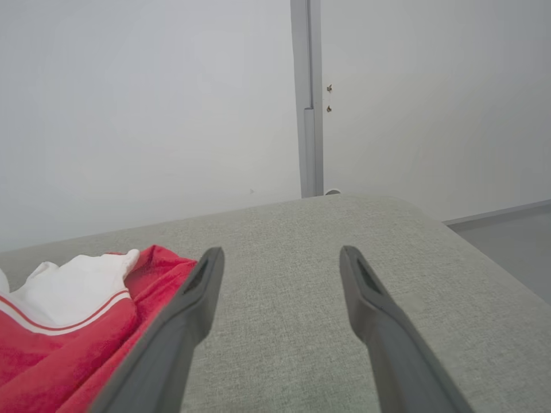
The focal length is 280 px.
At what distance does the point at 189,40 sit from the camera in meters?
0.417

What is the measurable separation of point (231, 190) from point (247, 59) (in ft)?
0.738

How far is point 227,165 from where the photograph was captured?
1.673ft

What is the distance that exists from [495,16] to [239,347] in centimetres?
75.3

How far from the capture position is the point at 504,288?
0.771 feet

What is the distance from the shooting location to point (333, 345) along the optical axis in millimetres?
196

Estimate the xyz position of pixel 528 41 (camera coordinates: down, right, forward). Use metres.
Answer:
(-0.354, 0.542, 0.578)

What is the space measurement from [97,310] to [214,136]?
33.8cm

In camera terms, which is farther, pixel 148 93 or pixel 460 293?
pixel 148 93

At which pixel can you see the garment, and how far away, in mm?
[22, 326], 185 mm

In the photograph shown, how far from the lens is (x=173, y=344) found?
0.068 meters

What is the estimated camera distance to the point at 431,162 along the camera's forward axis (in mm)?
661

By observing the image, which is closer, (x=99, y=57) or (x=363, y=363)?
(x=363, y=363)

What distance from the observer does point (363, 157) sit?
2.018 feet

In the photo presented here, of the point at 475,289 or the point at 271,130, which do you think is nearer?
the point at 475,289

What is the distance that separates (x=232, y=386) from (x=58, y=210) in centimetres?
46.8

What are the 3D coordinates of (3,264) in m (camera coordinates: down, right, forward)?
(0.070, -0.331, 0.331)

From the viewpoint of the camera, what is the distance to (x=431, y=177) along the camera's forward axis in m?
0.679

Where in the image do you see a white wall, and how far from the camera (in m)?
(109, 103), 0.427 m
